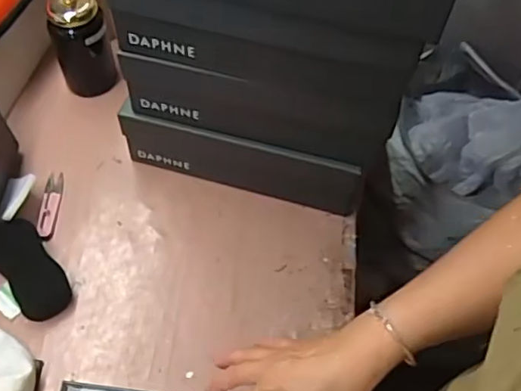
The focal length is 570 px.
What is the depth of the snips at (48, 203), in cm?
75.5
